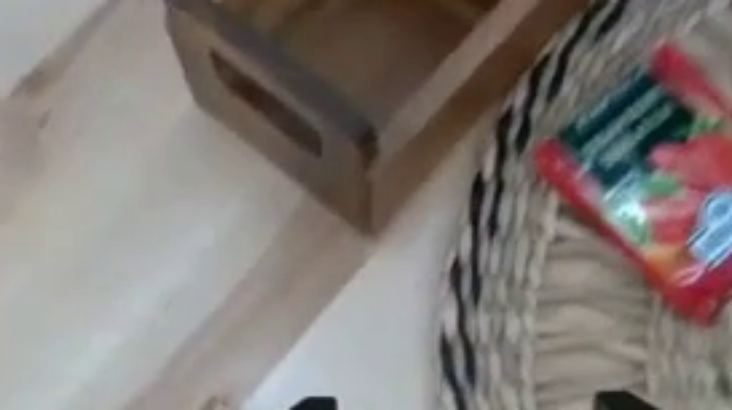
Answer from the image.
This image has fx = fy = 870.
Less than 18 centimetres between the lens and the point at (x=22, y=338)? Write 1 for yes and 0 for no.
0

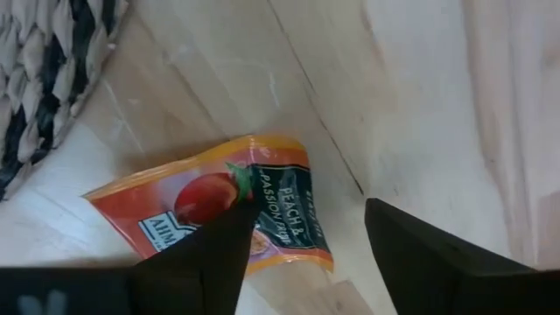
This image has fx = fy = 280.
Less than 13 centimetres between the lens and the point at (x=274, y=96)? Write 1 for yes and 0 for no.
1

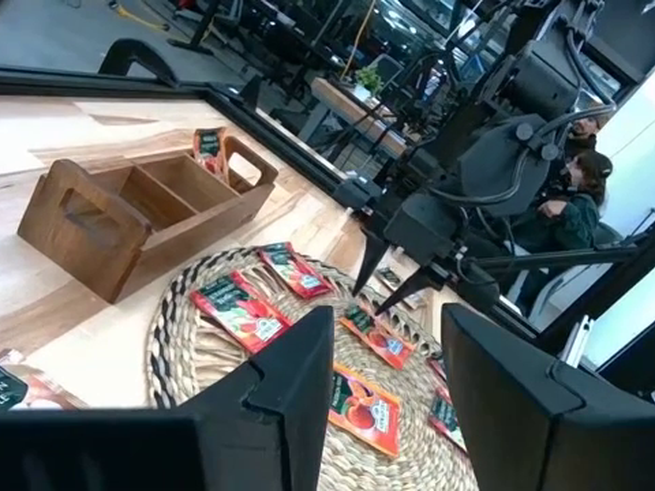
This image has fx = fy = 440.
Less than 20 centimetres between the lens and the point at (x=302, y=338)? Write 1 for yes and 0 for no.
1

